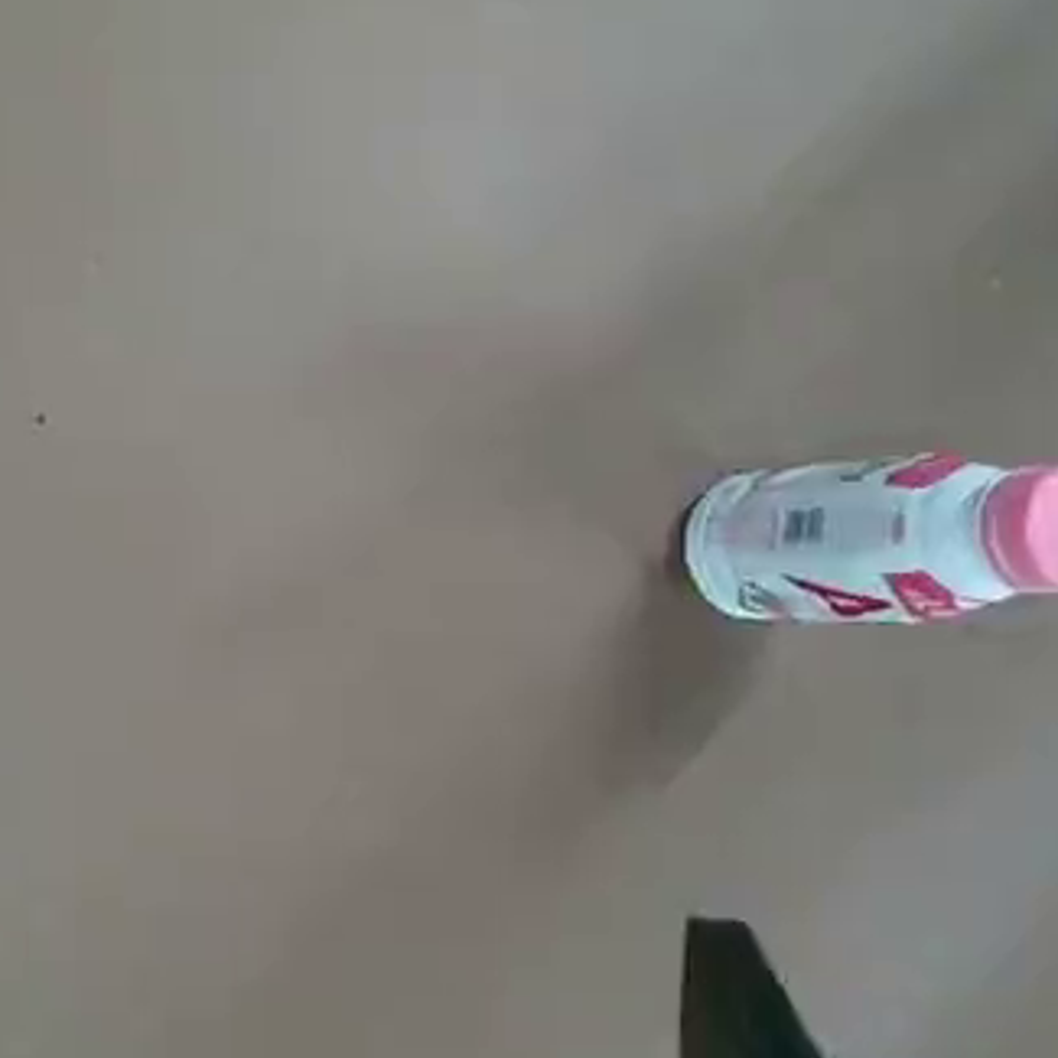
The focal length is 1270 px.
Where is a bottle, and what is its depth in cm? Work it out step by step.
Location: (919, 538)
Edge pixels: (903, 457), (903, 620)
Size in the image = 620 − 457 = 163 px
Actual size ≈ 5.9 cm
Depth = focal length × actual size ÷ size in the image = 1270 × 5.9 ÷ 163 = 46.0 cm
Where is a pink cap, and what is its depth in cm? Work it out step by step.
Location: (1056, 515)
Edge pixels: (1051, 467), (1051, 590)
Size in the image = 590 − 467 = 123 px
Actual size ≈ 3.9 cm
Depth = focal length × actual size ÷ size in the image = 1270 × 3.9 ÷ 123 = 40.3 cm
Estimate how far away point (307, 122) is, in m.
0.540
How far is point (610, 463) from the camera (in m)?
0.572
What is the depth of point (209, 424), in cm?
52.5
